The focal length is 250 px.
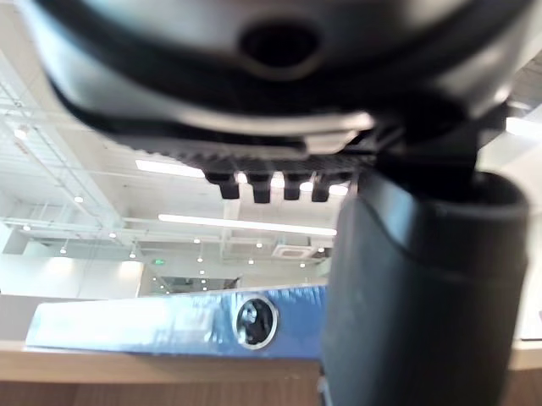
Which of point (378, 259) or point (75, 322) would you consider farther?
point (75, 322)

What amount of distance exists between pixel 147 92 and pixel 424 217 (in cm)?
5.9

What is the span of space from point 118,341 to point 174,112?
0.187 meters

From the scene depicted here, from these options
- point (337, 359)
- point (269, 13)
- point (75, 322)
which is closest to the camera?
point (269, 13)

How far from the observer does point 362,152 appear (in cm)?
6.0

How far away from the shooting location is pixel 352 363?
0.200 feet

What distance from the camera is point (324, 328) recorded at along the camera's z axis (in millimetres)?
73

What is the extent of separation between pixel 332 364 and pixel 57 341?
0.224m

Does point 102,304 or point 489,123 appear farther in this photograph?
point 102,304

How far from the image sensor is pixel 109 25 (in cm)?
4.0

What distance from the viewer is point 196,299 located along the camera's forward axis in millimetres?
166

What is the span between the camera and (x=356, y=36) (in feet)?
0.136

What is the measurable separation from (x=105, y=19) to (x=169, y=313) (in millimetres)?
168

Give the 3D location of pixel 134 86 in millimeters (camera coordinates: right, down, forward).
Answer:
(-29, -26, 48)

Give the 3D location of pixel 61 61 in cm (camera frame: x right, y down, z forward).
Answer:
(-4.1, -2.9, 4.5)

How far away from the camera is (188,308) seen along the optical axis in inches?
6.50

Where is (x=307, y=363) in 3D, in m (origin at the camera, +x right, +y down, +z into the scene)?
(0.015, 0.089, 0.157)

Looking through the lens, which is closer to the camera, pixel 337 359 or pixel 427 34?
pixel 427 34

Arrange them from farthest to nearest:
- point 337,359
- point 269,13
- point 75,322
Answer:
1. point 75,322
2. point 337,359
3. point 269,13

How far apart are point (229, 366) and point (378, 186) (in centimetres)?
14.9

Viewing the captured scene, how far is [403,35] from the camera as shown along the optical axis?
4.1 centimetres

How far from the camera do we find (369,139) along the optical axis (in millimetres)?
57
